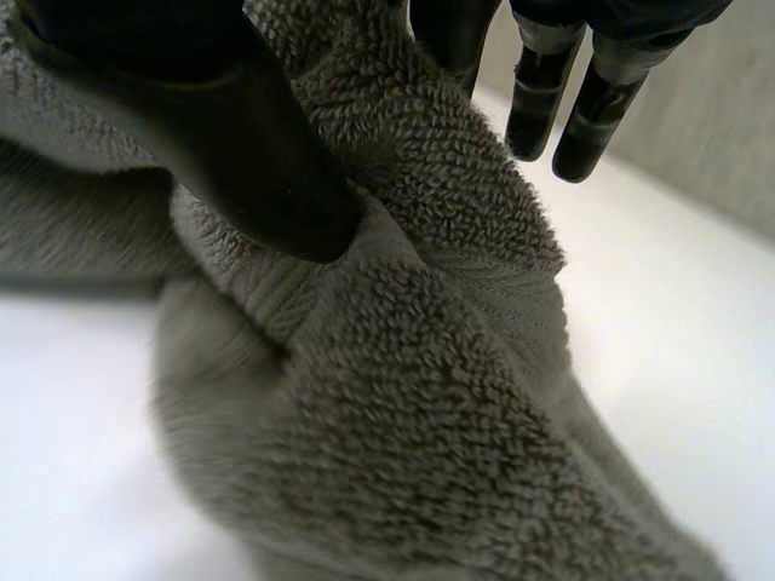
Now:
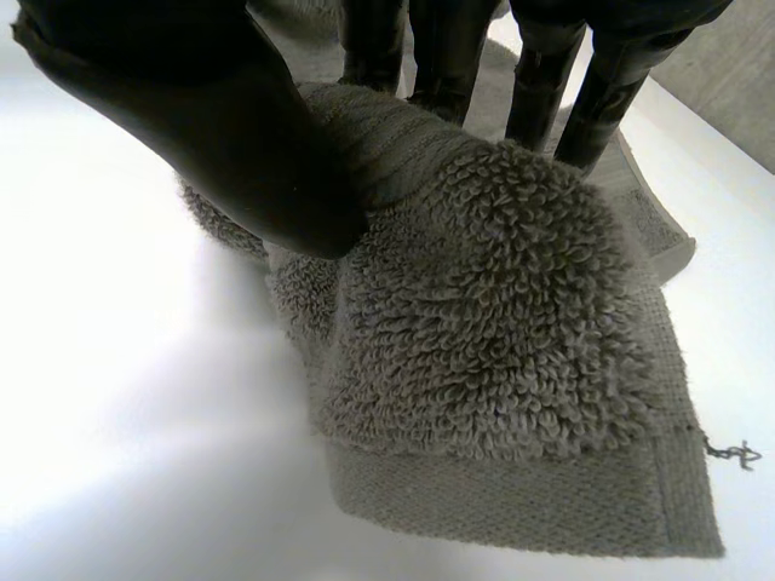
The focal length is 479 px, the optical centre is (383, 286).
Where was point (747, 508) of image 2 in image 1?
out of view
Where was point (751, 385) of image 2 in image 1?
[733, 453]
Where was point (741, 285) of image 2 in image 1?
[686, 328]
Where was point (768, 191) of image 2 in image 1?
[680, 219]
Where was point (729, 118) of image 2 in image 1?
[624, 152]
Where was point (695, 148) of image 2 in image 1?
[601, 186]
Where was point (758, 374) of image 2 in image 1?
[736, 436]
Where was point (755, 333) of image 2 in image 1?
[717, 384]
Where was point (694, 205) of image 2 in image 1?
[615, 246]
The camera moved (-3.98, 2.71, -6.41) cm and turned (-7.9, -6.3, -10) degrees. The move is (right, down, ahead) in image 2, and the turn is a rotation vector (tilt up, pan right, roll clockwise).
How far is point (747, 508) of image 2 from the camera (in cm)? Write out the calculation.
Same point in image 1: out of view, so can't triangulate
Depth by eye ≈ 26.7 cm
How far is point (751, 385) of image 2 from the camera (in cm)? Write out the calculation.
Same point in image 1: (733, 453)
Lens distortion: small
With the camera's turn undone = (733, 453) rotated by (7.9, 6.3, 10) degrees = (770, 457)
Shift in y = 457 - 385 = 72 px
Pixels from centre = 457 - 286 = 171 px
Depth = (focal length × move down - pixels from centre × move ahead) / shift = (479 × 2.71 - 171 × (-6.41)) / 72 = (1298.09 - (-1096.11)) / 72 = 2394.2 / 72 = 33.3 cm
